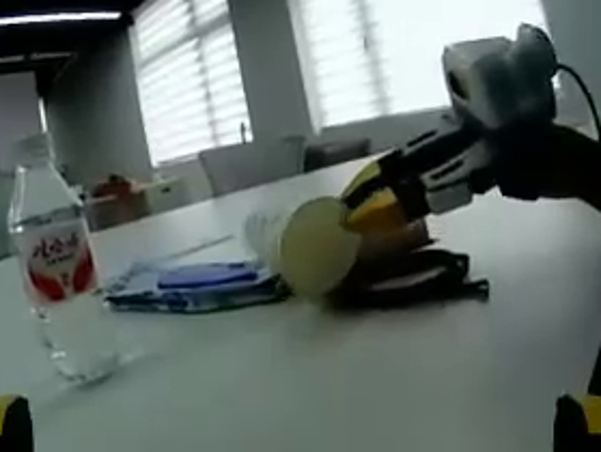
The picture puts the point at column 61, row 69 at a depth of 6146 mm.
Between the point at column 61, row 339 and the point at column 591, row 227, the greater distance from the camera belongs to the point at column 591, row 227.
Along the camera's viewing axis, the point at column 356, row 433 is 200 mm out.
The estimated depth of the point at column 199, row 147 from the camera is 4463 mm.
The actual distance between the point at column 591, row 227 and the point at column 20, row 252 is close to 505 mm.
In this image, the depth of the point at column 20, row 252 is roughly 263 mm.
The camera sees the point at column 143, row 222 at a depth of 1173 mm.
